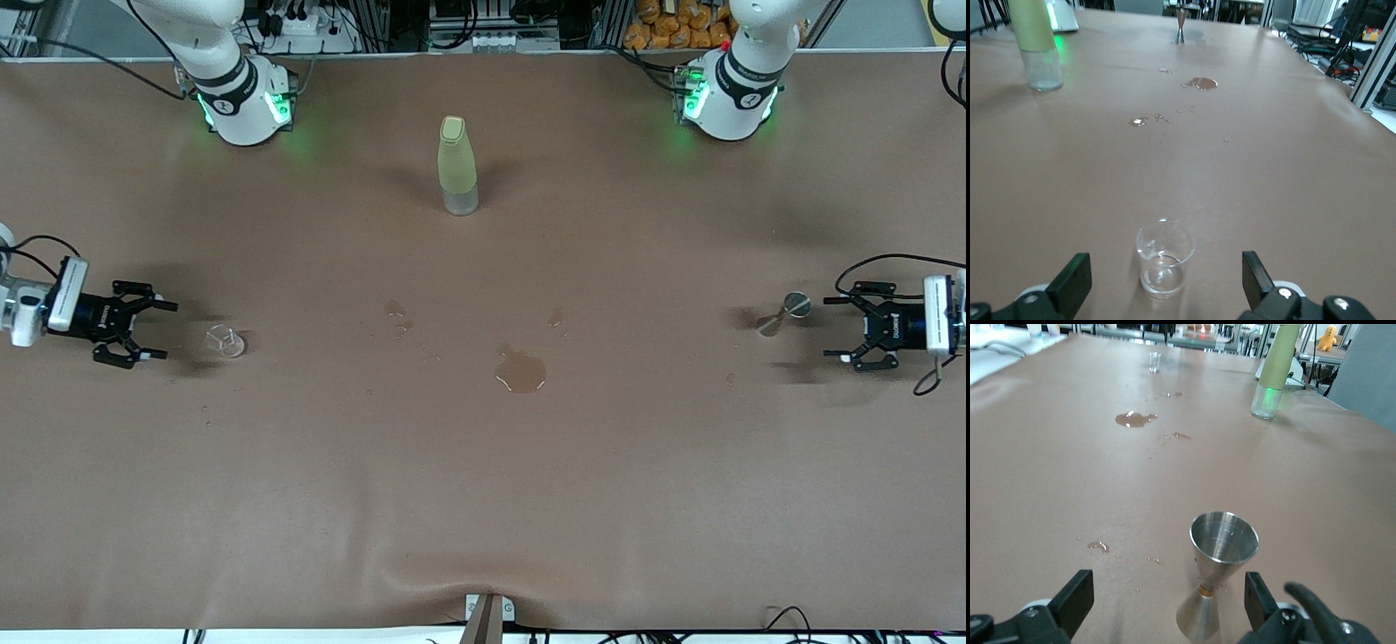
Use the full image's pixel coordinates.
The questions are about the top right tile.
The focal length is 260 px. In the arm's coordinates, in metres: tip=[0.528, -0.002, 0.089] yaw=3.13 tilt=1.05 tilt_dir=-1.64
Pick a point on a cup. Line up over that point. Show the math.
Cup: pixel (1163, 257)
Where the gripper would land: (1160, 319)
Offset right in the image: about -0.001 m
Offset up in the image: about 0.060 m
Image right, in the arm's axes = (cos(yaw), sin(yaw)) = (cos(3.13), sin(3.13)) = (-1.000, 0.012)
Image up, in the arm's axes = (-sin(yaw), cos(yaw)) = (-0.012, -1.000)
Move = offset right * image right + offset up * image up = -0.001 * (-1.000, 0.012) + 0.060 * (-0.012, -1.000) = (0.000, -0.060) m
New position = tip + move = (0.528, -0.002) + (0.000, -0.060) = (0.528, -0.062) m
Length of the move = sqrt(0.000^2 + (-0.060)^2) = 0.060 m
Already lined up (within 0.02 m)? 0.060 >= 0.02, so no
